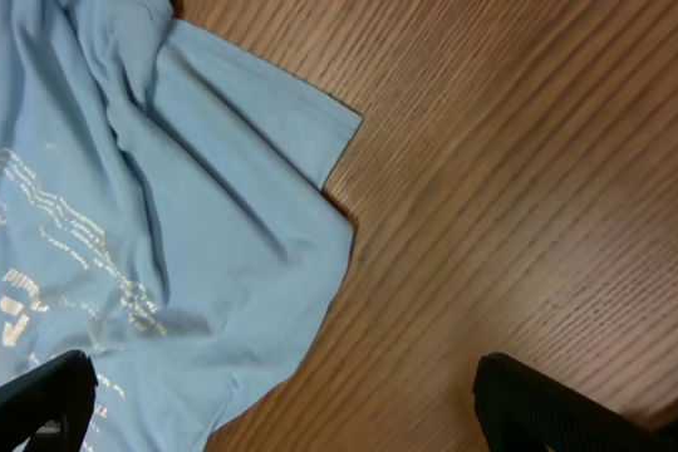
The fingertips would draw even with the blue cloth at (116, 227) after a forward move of 211 millimetres.
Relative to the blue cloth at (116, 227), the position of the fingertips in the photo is lower.
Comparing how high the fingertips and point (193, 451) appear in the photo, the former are higher.
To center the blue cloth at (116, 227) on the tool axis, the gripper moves 131 millimetres left and 61 millimetres down.
